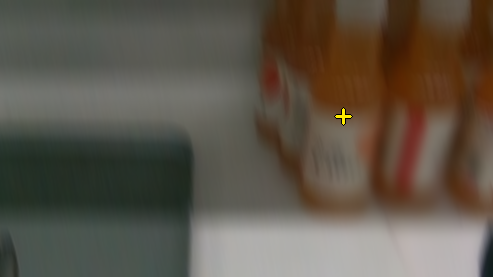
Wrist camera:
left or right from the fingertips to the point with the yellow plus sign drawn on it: Right
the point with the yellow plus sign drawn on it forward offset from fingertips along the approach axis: 13.4 in
